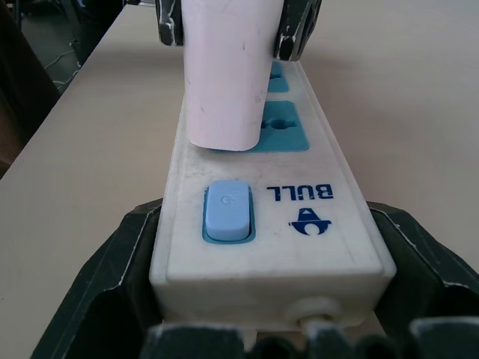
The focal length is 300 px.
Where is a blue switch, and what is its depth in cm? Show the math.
Location: (226, 212)
Endpoints: (203, 211), (252, 211)
Apparent size = 252 - 203 = 49 px
True size ~ 1.2 cm
Distance from the camera = focal length * true size / apparent size = 300 * 1.2 / 49 = 7.3 cm
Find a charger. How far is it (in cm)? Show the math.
Location: (224, 75)
Endpoints: (184, 75), (269, 75)
Apparent size = 269 - 184 = 85 px
True size ~ 2.5 cm
Distance from the camera = focal length * true size / apparent size = 300 * 2.5 / 85 = 8.8 cm
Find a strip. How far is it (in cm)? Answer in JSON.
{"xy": [272, 224], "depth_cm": 7.4}
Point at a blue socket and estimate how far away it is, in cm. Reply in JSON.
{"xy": [284, 134], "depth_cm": 10.2}
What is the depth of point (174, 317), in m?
0.071
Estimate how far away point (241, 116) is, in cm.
8.7
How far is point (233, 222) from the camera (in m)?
0.071
